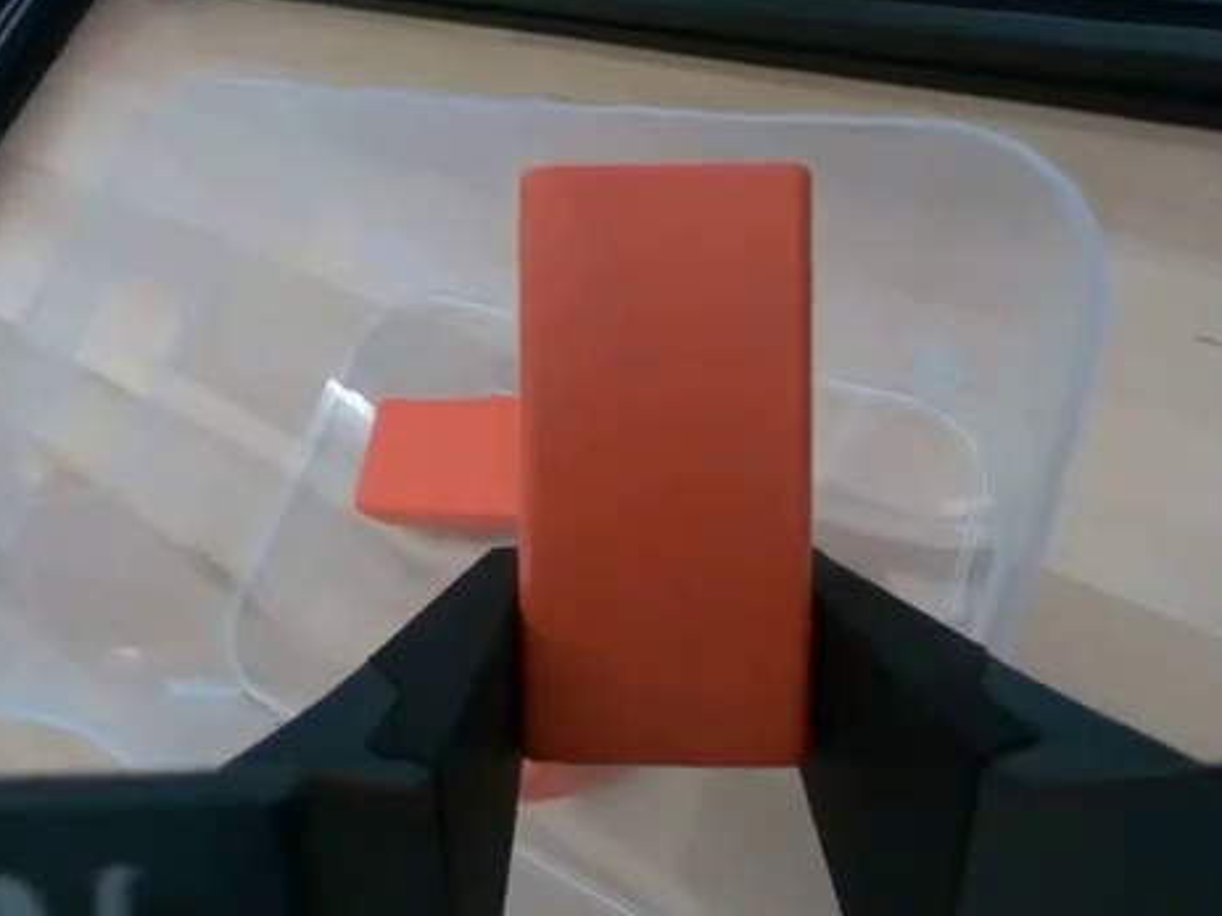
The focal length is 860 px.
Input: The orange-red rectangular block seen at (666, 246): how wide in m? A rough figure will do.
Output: about 0.03 meters
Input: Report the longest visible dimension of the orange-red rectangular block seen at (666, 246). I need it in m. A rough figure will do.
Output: about 0.06 meters
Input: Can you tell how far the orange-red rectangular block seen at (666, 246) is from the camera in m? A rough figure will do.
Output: about 0.09 meters
